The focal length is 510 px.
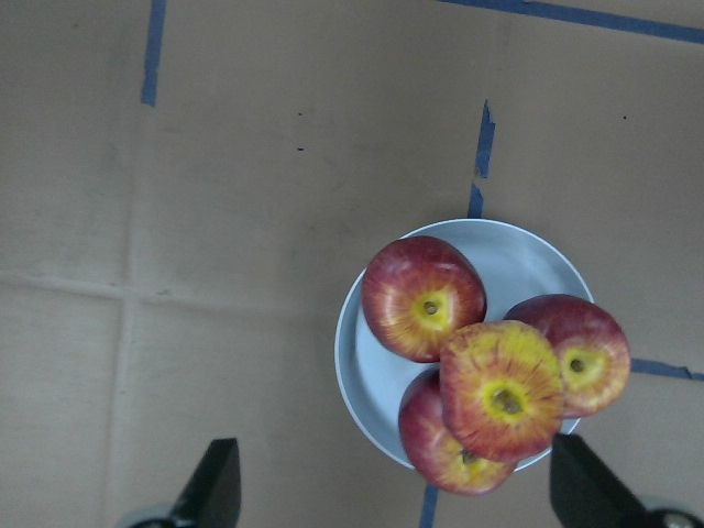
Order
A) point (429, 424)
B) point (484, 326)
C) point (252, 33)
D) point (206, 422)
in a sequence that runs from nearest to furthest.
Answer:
point (484, 326)
point (429, 424)
point (252, 33)
point (206, 422)

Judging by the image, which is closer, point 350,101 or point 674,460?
point 350,101

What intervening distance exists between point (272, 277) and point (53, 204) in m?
0.16

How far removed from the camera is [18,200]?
356 mm

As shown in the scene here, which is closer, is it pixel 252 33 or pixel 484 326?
pixel 484 326

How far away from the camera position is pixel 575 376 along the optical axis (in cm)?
30.0

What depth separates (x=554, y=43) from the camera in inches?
13.69

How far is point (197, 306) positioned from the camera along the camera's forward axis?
363mm

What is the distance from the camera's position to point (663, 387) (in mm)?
371

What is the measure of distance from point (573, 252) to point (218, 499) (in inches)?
12.17

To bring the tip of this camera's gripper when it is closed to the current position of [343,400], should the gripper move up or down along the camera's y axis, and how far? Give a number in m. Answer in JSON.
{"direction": "down", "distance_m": 0.040}

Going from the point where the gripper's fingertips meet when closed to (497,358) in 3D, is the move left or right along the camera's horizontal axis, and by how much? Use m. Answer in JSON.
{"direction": "right", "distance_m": 0.056}

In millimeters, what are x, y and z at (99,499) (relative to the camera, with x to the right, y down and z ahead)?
(-188, 174, 376)

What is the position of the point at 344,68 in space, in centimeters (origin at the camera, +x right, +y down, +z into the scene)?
(-0.6, -13.4, 34.8)

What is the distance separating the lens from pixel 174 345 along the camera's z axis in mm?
366

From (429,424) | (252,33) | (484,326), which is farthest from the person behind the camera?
(252,33)

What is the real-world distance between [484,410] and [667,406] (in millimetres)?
216

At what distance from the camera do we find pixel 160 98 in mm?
350

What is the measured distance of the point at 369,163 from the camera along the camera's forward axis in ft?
1.16

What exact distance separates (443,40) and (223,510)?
1.052 feet

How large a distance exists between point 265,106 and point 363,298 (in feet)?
0.50

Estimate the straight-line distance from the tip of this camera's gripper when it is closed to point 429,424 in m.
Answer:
0.16

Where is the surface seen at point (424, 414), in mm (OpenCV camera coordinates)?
(43, 91, 312)

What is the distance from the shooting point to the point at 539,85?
350 mm

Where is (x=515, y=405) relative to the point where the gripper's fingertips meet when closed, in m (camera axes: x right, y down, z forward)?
(0.064, 0.008, 0.080)

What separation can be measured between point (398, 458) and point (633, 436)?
176 millimetres

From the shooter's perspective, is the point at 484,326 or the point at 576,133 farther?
the point at 576,133
